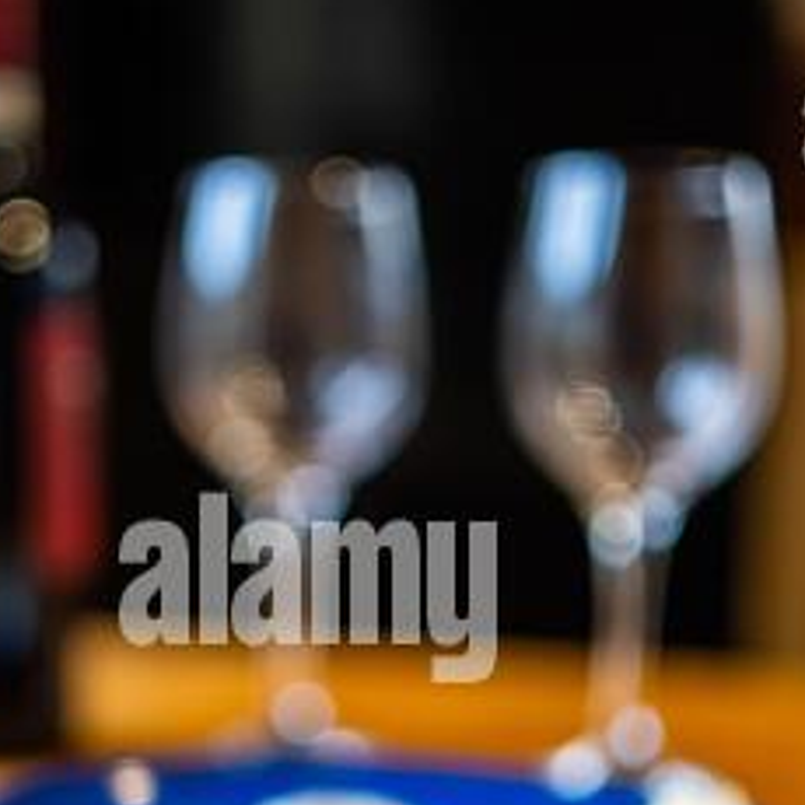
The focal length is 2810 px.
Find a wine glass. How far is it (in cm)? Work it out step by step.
Position in the image: (635, 383)
Edges: (600, 782), (656, 152)
Apparent span = sqrt((656 - 600)**2 + (782 - 152)**2) = 632 px
Real span ~ 20.2 cm
Distance = focal length * real span / apparent span = 2810 * 20.2 / 632 = 89.8 cm
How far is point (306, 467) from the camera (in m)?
0.98
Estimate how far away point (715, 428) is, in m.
0.91
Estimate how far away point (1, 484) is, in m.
0.96
